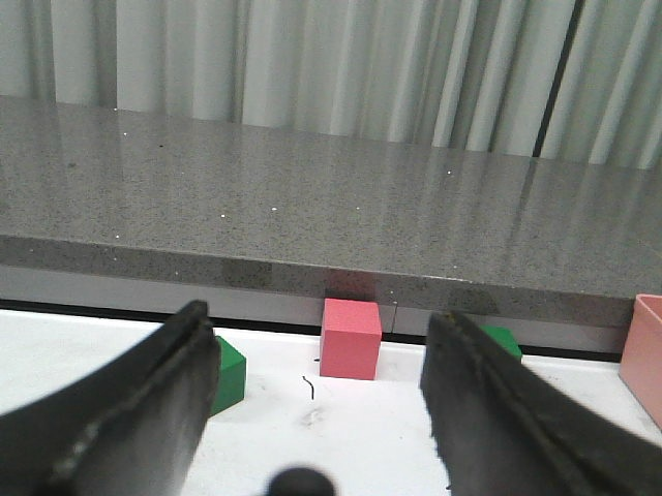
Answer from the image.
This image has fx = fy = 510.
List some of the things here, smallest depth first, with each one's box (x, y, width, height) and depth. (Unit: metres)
green block: [210, 336, 36, 80], 0.477 m
red block: [320, 299, 62, 81], 0.521 m
green block: [480, 326, 42, 35], 0.560 m

